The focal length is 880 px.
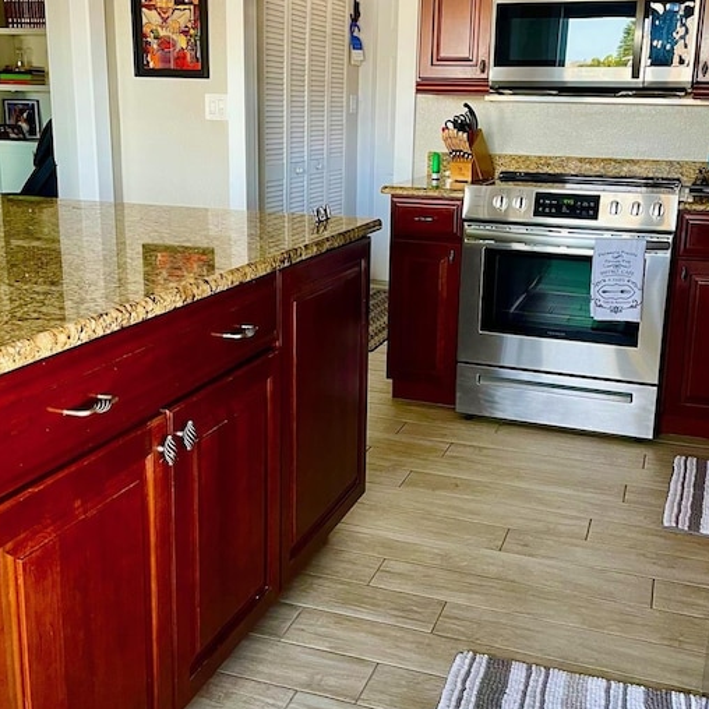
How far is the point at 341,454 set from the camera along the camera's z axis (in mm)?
2408

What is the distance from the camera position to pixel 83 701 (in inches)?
53.8

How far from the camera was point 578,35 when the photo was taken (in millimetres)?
3375

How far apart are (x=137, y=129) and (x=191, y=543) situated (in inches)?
130

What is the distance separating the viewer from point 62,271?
1.61 meters

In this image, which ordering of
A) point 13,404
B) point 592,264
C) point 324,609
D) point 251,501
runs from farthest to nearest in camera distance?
point 592,264 > point 324,609 > point 251,501 > point 13,404

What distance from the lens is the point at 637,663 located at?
205cm

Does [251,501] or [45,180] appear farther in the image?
[45,180]

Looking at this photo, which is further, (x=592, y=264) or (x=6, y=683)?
(x=592, y=264)

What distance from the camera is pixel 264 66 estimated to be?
15.5ft

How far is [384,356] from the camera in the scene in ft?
14.7

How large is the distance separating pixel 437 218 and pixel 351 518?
4.35 ft

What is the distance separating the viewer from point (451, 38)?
11.8ft

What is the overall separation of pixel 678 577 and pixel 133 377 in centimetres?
172

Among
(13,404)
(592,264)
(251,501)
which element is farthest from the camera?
(592,264)

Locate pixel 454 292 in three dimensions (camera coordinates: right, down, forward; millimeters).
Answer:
(404, -252, 3560)

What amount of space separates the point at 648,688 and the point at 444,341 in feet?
6.14

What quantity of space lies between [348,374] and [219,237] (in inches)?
21.6

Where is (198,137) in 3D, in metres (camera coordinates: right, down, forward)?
(-0.78, -1.08, 4.38)

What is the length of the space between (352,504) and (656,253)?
1487 millimetres

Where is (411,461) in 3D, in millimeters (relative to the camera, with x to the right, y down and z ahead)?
(204, 385, 3202)

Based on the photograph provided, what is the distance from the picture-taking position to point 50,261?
5.59 ft

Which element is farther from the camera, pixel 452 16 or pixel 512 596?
pixel 452 16
